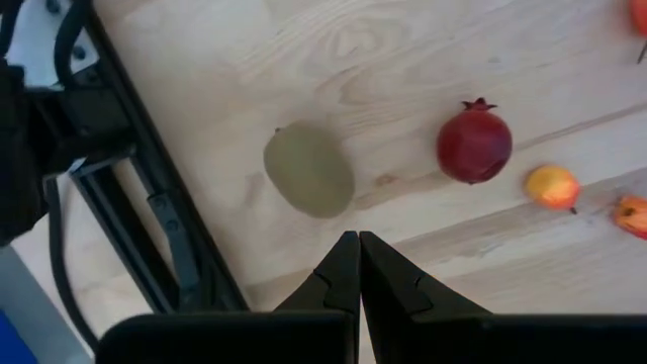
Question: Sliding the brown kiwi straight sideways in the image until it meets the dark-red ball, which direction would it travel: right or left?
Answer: right

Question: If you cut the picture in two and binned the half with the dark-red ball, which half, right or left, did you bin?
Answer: right

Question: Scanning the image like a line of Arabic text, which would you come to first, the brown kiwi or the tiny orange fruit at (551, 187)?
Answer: the tiny orange fruit

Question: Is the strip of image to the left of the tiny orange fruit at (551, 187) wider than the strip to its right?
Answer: yes

